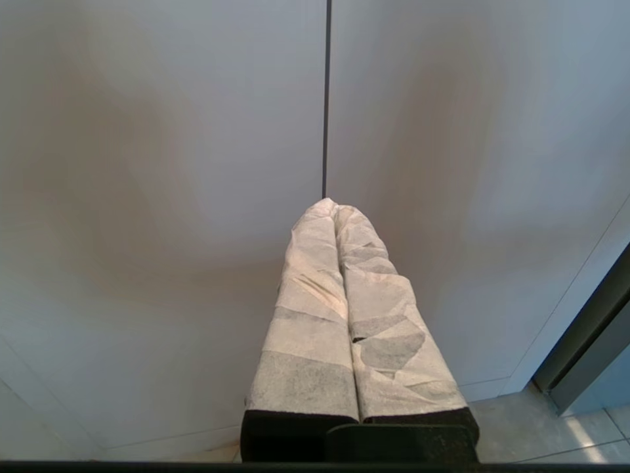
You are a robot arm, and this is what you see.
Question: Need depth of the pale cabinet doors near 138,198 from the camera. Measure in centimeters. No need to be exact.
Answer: Estimated at 47 centimeters.

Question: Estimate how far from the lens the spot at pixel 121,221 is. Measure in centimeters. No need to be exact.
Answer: Looks like 48 centimeters.

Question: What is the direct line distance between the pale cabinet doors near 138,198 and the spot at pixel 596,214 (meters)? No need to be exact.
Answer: About 0.64 meters apart.

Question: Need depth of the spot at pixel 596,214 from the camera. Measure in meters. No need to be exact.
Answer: Estimated at 0.65 meters.

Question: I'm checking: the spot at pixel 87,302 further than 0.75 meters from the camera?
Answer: no

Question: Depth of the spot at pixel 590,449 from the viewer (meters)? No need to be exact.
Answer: Roughly 0.99 meters from the viewpoint.

